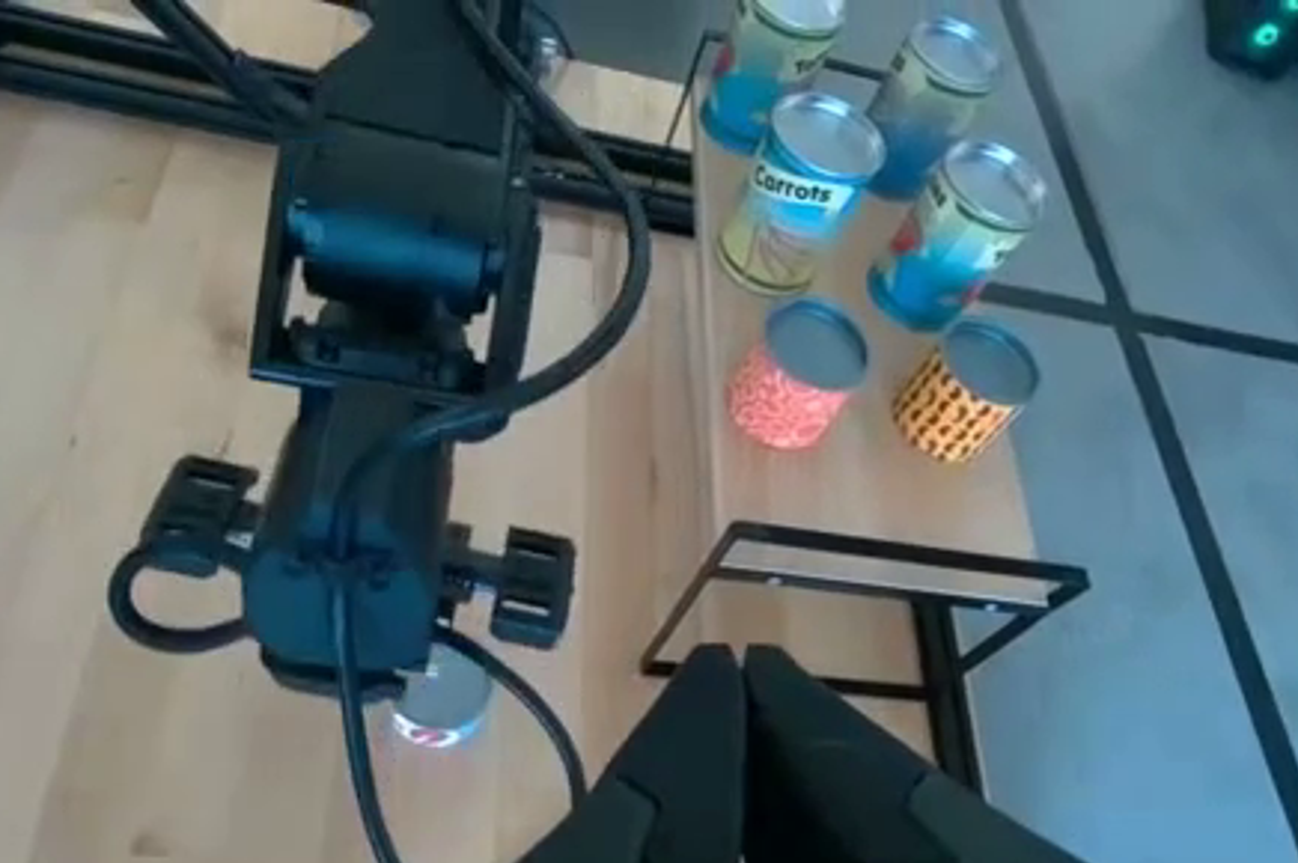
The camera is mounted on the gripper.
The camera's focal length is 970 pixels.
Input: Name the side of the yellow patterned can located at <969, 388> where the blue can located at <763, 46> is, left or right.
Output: left
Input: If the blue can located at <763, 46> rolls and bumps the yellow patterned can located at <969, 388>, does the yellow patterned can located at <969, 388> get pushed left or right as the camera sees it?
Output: right
